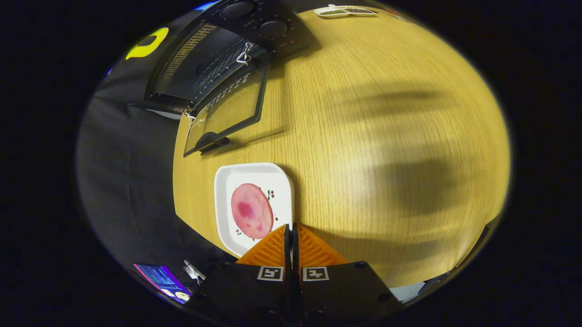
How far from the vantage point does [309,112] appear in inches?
5.84

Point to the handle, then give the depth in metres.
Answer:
(213,143), 0.185 metres

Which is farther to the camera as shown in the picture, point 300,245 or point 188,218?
point 188,218

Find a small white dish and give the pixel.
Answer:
(348,9)

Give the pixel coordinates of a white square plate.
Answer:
(223, 181)

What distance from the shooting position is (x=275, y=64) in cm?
17.3

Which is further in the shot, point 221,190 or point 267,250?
point 221,190

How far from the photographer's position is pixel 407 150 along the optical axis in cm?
9.9

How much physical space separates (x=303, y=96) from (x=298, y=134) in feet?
0.170

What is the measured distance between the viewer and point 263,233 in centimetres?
16.7

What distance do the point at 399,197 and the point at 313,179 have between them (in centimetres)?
8.6

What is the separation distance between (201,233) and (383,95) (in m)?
0.473

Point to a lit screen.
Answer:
(161,279)

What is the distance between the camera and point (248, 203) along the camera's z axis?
0.601ft

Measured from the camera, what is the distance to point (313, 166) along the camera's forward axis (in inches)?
5.90

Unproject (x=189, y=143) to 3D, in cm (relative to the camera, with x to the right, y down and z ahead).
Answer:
(-21.9, -6.2, 24.9)

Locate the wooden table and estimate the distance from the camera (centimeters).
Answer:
(373, 136), 11.6 centimeters

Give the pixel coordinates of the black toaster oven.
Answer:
[213,54]

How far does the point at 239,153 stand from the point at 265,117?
0.074 meters

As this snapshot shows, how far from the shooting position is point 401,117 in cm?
9.8

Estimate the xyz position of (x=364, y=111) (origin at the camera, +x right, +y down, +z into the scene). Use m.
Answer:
(0.065, -0.061, 0.117)

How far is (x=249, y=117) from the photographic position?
0.440 ft

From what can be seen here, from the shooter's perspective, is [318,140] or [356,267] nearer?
[356,267]
